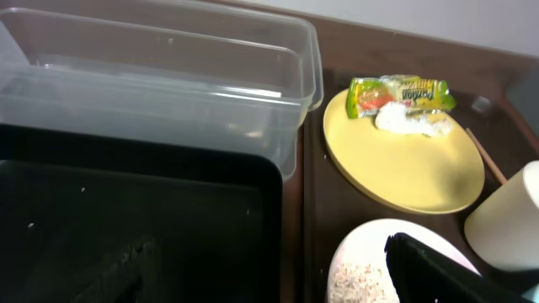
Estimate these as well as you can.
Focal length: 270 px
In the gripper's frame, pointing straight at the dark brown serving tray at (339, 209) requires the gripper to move down.
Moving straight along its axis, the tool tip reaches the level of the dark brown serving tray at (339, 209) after 0.142 m.
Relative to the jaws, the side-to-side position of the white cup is 0.189 m right.
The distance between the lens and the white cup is 0.222 m.
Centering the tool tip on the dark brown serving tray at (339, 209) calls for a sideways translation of 0.066 m right.
